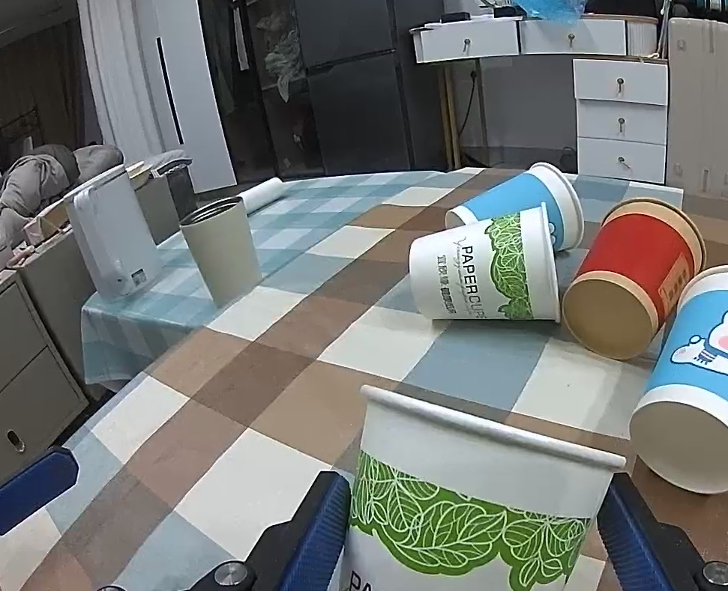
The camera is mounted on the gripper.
the surface at (522, 225) observed depth (inches) ... 10.1
the surface at (459, 177) observed depth (inches) ... 24.0
the surface at (343, 14) observed depth (inches) ... 77.9
the surface at (230, 117) observed depth (inches) ... 124.8
